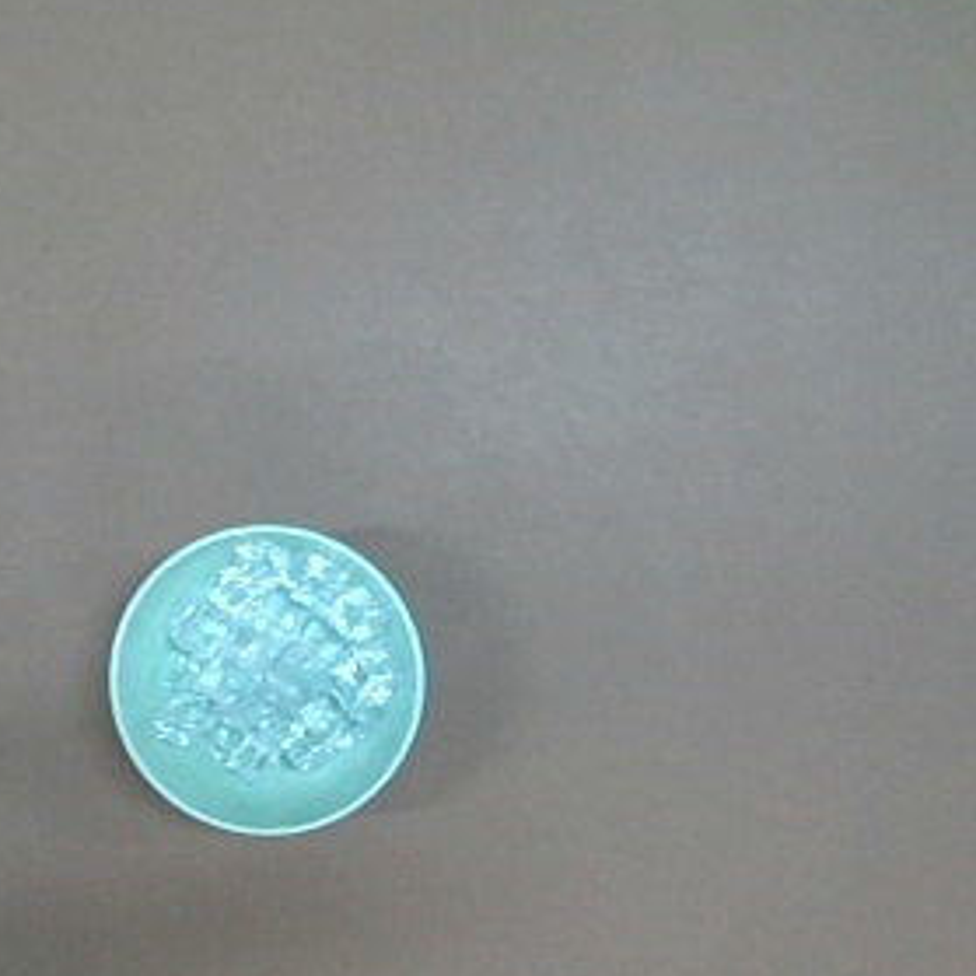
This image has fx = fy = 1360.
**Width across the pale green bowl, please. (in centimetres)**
13.6 cm

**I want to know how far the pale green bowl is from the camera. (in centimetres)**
60.7 cm

